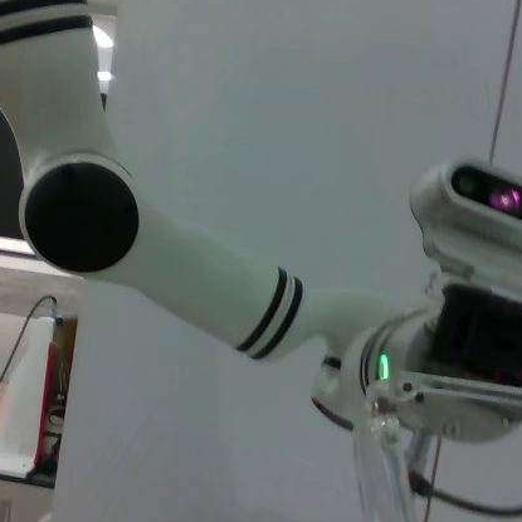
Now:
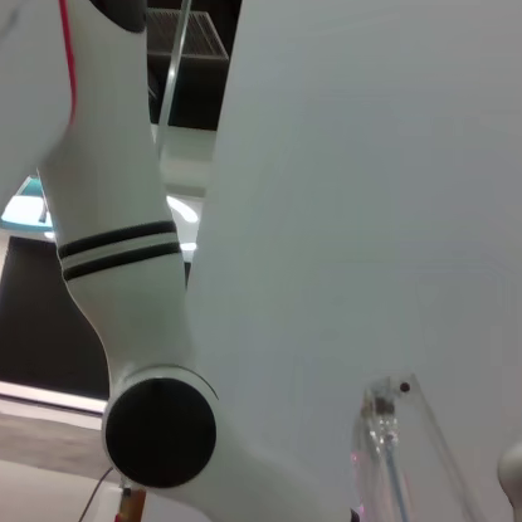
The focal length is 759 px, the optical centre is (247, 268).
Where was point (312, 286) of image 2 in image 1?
[240, 92]
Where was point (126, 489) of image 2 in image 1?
[58, 319]
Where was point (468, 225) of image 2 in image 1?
[399, 25]
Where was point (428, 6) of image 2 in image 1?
out of view
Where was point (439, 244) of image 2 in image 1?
[370, 45]
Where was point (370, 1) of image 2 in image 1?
out of view
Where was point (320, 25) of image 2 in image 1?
out of view
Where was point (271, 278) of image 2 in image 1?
[197, 85]
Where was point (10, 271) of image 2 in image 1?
out of view
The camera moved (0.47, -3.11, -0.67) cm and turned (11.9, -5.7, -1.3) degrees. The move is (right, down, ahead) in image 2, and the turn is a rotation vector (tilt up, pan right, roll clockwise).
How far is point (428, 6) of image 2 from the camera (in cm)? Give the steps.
Same point in image 1: out of view, so can't triangulate
Estimated depth ≈ 78.5 cm
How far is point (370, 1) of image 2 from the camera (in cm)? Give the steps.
Same point in image 1: out of view, so can't triangulate
Estimated depth ≈ 79.9 cm
